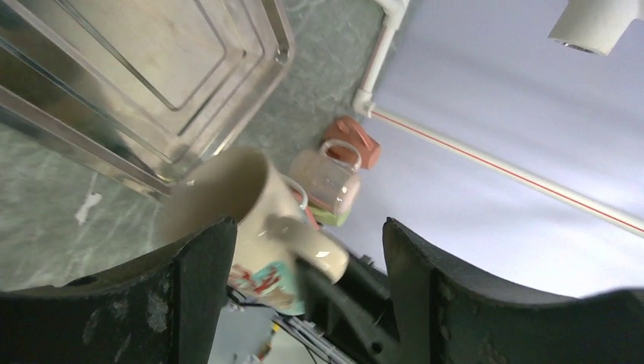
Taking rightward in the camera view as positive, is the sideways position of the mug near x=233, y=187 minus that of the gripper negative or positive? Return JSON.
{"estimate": "negative"}
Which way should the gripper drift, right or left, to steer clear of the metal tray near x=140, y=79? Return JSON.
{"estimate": "right"}
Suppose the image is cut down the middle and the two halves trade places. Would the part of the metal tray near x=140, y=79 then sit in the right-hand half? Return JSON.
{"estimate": "yes"}
